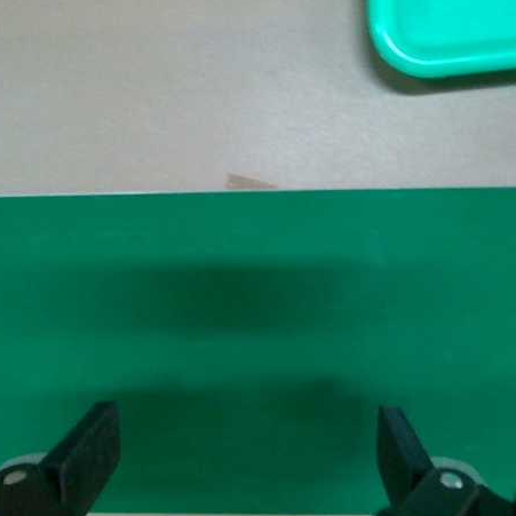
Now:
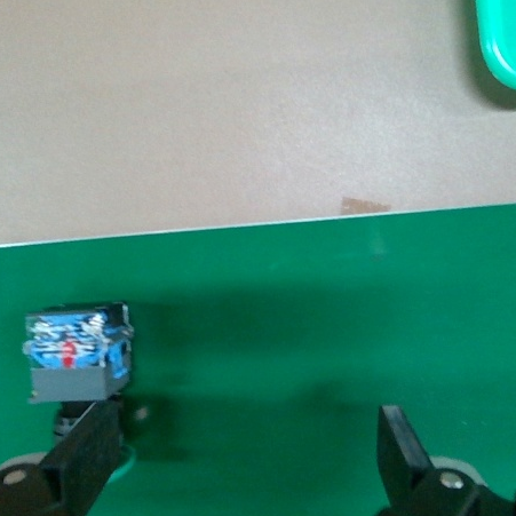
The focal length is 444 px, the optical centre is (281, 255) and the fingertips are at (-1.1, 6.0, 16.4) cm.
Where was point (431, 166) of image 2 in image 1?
[321, 147]
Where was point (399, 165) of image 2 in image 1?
[288, 143]
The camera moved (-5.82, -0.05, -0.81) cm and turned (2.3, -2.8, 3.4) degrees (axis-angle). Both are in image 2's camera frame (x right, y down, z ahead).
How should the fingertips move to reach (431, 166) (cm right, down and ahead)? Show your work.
Match in image 1: (321, 147)
Lens distortion: small
Corrected for the turn = (321, 147) rotated by (-2.3, 2.8, -3.4) degrees = (337, 162)
Parallax in x = 337 - 431 = -94 px
Pixels from centre = 337 - 281 = 56 px
Depth = (focal length * move right - pixels from centre * move ahead) / parallax = (444 * (-5.82) - 56 * (-0.81)) / (-94) = (-2584.08 - (-45.36)) / (-94) = -2538.72 / (-94) = 27.0 cm
Right of the camera = (x - centre x) * depth / focal length = (431 - 281) * 27.0 / 444 = 9.1 cm
Down from the camera = (y - centre y) * depth / focal length = (166 - 255) * 27.0 / 444 = -5.4 cm
From the fingertips = (right, down, depth) - fingertips = (9.1, -5.4, 27.0) - (-1.1, 6.0, 16.4) = (10.2, -11.4, 10.6) cm
Would closing now pinch that exact spot? no
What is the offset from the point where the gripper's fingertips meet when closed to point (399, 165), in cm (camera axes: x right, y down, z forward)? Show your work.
Match in image 1: (288, 143)
Lens distortion: small
Corrected for the turn = (288, 143) rotated by (-2.3, 2.8, -3.4) degrees = (303, 161)
Parallax in x = 303 - 399 = -96 px
Pixels from centre = 303 - 281 = 22 px
Depth = (focal length * move right - pixels from centre * move ahead) / parallax = (444 * (-5.82) - 22 * (-0.81)) / (-96) = (-2584.08 - (-17.82)) / (-96) = -2566.26 / (-96) = 26.7 cm
Right of the camera = (x - centre x) * depth / focal length = (399 - 281) * 26.7 / 444 = 7.1 cm
Down from the camera = (y - centre y) * depth / focal length = (165 - 255) * 26.7 / 444 = -5.4 cm
From the fingertips = (right, down, depth) - fingertips = (7.1, -5.4, 26.7) - (-1.1, 6.0, 16.4) = (8.2, -11.4, 10.3) cm
Would closing now pinch that exact spot? no
